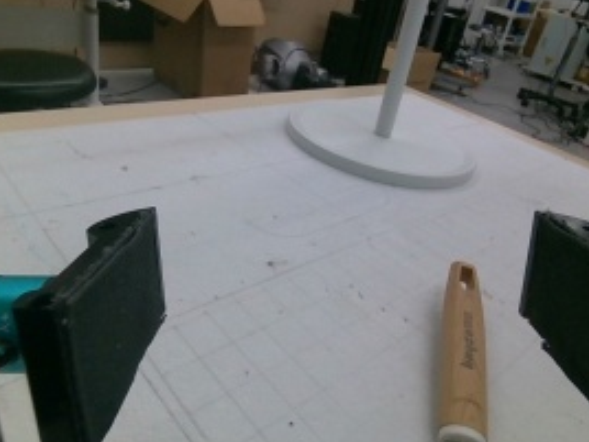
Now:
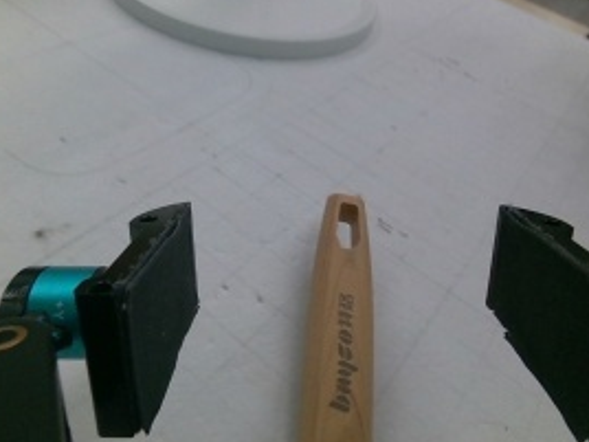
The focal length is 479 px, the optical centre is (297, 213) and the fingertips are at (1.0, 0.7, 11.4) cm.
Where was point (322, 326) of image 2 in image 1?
[453, 327]
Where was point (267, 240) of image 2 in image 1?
[408, 289]
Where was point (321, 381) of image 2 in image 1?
[455, 353]
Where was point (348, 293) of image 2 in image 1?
[469, 311]
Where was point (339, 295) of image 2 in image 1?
[463, 312]
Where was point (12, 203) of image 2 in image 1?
[252, 245]
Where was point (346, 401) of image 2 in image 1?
[471, 365]
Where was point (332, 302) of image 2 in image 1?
[459, 315]
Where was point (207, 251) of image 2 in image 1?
[370, 289]
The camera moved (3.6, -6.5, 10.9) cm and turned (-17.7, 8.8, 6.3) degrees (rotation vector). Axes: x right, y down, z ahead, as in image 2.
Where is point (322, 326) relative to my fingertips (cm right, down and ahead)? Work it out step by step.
Match in image 1: (453, 327)
Lens distortion: small
Corrected for the turn = (453, 327) rotated by (17.7, -8.8, -6.3) degrees = (375, 163)
Shift in y = 163 - 326 = -163 px
Pixels from centre = 163 - 213 = -50 px
Depth = (focal length × move down - pixels from centre × move ahead) / shift = (479 × (-6.5) - (-50) × 10.9) / (-163) = (-3113.5 - (-545)) / (-163) = -2568.5 / (-163) = 15.8 cm
Right of the camera = (x - centre x) × depth / focal length = (322 - 297) × 15.8 / 479 = 0.8 cm
Down from the camera = (y - centre y) × depth / focal length = (326 - 213) × 15.8 / 479 = 3.7 cm
From the fingertips = (right, down, depth) - fingertips = (0.8, 3.7, 15.8) - (1.0, 0.7, 11.4) = (-0.2, 3.0, 4.4) cm
Between the fingers? no
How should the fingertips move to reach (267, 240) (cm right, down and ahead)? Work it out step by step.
Match in image 1: (408, 289)
Lens distortion: small
Corrected for the turn = (408, 289) rotated by (17.7, -8.8, -6.3) degrees = (332, 131)
Shift in y = 131 - 240 = -109 px
Pixels from centre = 131 - 213 = -82 px
Depth = (focal length × move down - pixels from centre × move ahead) / shift = (479 × (-6.5) - (-82) × 10.9) / (-109) = (-3113.5 - (-893.8)) / (-109) = -2219.7 / (-109) = 20.4 cm
Right of the camera = (x - centre x) × depth / focal length = (267 - 297) × 20.4 / 479 = -1.3 cm
Down from the camera = (y - centre y) × depth / focal length = (240 - 213) × 20.4 / 479 = 1.1 cm
From the fingertips = (right, down, depth) - fingertips = (-1.3, 1.1, 20.4) - (1.0, 0.7, 11.4) = (-2.3, 0.4, 9.0) cm
Between the fingers? no
